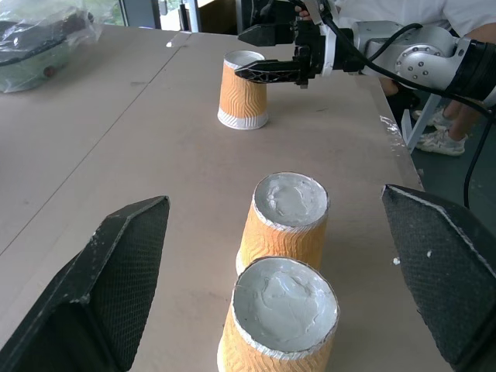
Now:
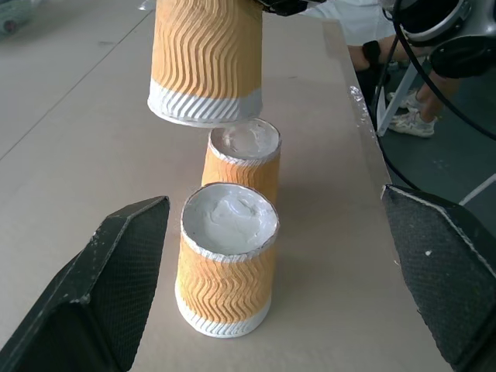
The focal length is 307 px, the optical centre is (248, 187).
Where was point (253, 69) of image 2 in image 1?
moved
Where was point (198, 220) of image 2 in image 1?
[250, 304]
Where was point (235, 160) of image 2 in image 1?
[283, 227]
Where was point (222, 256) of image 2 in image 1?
[281, 354]
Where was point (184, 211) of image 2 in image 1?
[235, 293]
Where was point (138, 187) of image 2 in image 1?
[174, 240]
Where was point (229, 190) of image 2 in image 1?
[279, 265]
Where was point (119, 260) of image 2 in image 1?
on the gripper
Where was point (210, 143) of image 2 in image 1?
[255, 206]
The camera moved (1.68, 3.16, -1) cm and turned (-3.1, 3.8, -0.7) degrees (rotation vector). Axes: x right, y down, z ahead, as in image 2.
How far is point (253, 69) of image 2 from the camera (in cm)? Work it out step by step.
Match in image 1: it moved, so can't triangulate
Depth by eye ~ 17.6 cm
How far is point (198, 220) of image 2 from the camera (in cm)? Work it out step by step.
Match in image 1: (250, 304)
Lens distortion: small
Corrected for the turn = (250, 304) rotated by (3.1, -3.8, 0.7) degrees = (228, 285)
Parallax in y = 285 - 220 = 65 px
Pixels from centre = 285 - 187 = 98 px
Depth = (focal length * move down - pixels from centre * move ahead) / parallax = (307 * 3.16 - 98 * (-1)) / 65 = (970.12 - (-98)) / 65 = 1068.12 / 65 = 16.4 cm
